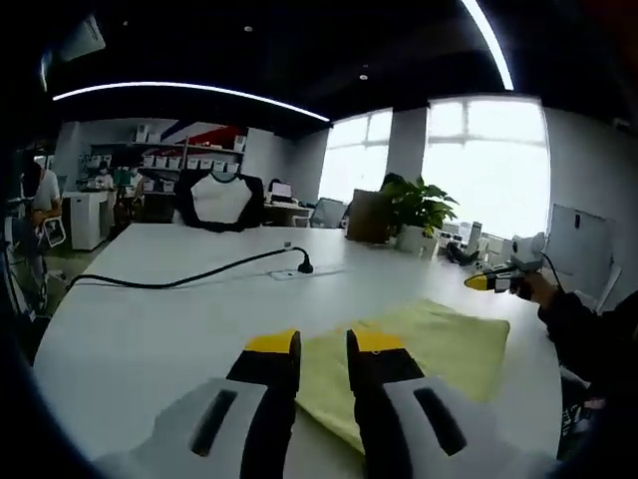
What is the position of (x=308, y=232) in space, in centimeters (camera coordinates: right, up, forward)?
(-9.2, 2.4, 108.8)

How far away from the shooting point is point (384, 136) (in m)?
3.130

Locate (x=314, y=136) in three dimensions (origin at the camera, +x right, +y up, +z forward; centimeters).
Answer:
(-28.7, 247.3, 474.3)

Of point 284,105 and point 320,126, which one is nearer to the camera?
point 284,105

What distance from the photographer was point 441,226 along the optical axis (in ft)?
3.064

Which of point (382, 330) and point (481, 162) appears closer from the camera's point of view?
point (382, 330)

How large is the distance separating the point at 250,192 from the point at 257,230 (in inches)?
9.67

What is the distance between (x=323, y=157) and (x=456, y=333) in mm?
4606

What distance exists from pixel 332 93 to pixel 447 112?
1.952 m

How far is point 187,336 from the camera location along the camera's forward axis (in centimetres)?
19.3

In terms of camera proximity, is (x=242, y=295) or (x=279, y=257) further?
(x=279, y=257)

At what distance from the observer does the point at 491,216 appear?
1.839 metres

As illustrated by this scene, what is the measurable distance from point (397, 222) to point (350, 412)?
0.913 meters

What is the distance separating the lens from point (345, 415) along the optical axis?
0.445ft

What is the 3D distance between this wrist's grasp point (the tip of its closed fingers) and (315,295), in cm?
26.5

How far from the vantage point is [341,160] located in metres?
3.981

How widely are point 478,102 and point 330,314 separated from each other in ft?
10.048

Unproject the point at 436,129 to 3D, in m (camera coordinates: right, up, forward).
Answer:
(1.533, 1.496, 2.346)

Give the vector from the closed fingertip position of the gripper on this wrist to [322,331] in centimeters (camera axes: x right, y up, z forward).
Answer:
(-0.3, -8.3, 14.8)

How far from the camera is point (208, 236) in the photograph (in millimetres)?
669

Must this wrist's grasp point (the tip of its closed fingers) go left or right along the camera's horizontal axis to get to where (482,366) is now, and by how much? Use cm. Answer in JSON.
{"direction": "right", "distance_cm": 22.1}

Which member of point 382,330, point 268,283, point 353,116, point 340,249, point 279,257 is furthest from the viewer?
point 353,116

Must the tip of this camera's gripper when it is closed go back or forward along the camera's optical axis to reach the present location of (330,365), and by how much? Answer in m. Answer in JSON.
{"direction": "forward", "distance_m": 0.078}

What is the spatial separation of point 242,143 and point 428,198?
15.763 feet

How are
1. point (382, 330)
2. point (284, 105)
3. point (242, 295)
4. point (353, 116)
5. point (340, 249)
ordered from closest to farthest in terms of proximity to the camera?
point (382, 330)
point (242, 295)
point (340, 249)
point (284, 105)
point (353, 116)

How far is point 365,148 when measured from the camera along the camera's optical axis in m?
3.491

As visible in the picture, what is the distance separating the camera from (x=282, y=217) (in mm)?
3387
